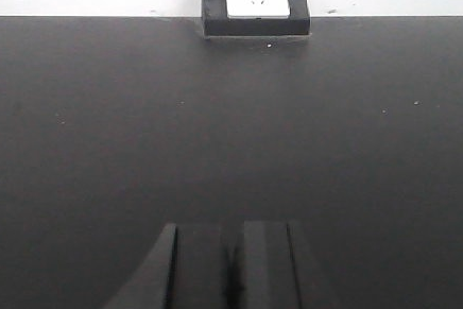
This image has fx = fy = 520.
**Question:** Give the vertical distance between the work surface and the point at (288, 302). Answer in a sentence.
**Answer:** Its height is 0.168 m.

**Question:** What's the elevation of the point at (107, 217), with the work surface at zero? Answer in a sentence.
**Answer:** It's 0.000 m up.

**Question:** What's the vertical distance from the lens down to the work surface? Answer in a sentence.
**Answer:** It's 0.238 m up.

